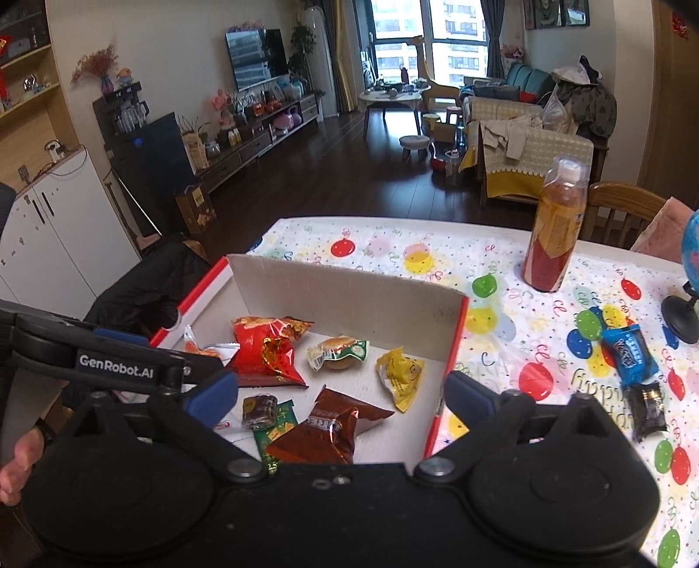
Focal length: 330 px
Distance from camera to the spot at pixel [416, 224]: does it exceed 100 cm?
nope
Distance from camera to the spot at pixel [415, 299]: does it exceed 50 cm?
nope
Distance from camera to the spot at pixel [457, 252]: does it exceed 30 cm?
yep
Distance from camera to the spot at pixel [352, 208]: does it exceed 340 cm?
nope
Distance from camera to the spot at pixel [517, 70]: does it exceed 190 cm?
yep
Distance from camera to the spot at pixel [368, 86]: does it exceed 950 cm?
nope
